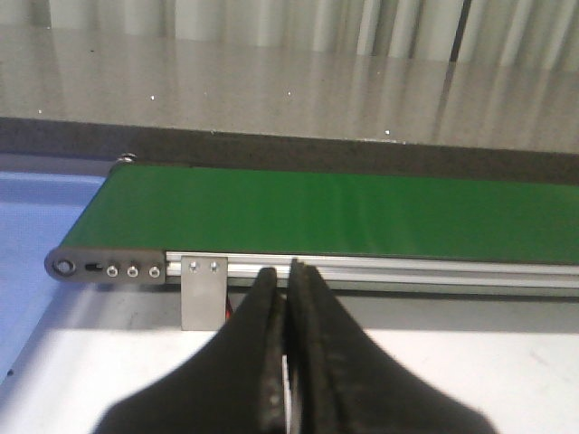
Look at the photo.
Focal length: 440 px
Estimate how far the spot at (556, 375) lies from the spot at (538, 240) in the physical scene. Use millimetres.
105 mm
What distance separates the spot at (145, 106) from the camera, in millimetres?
542 mm
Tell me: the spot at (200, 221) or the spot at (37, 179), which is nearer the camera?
The spot at (200, 221)
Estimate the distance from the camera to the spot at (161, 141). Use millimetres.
488 mm
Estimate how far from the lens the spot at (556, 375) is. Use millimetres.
336 mm
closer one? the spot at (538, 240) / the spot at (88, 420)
The spot at (88, 420)
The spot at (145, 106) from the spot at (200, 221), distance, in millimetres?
248 mm
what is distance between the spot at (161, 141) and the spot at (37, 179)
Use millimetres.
140 mm
